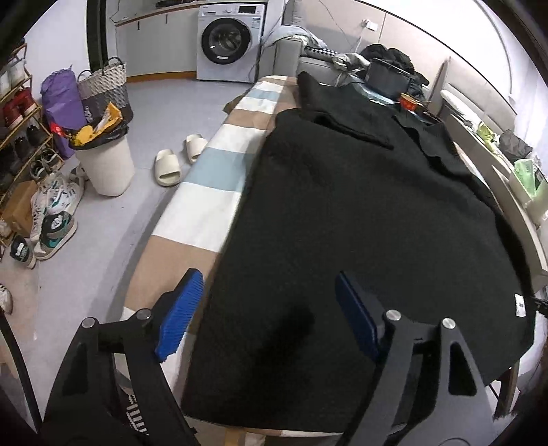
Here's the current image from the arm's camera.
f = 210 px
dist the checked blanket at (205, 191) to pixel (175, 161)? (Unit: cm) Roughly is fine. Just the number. 87
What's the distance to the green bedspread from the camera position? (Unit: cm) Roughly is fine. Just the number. can't see any green bedspread
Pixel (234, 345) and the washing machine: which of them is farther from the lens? washing machine
